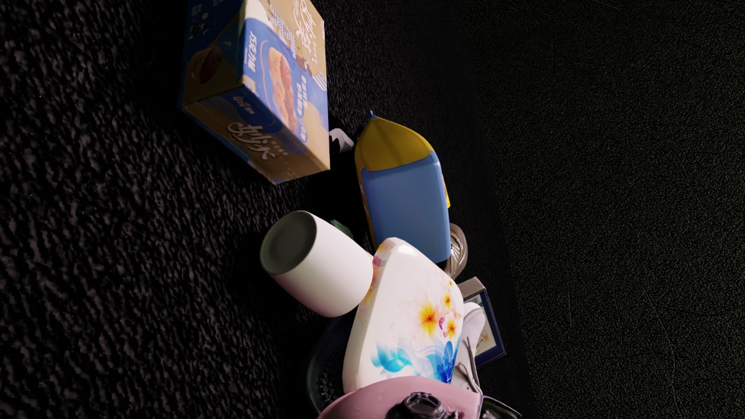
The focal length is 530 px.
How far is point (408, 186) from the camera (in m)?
0.699
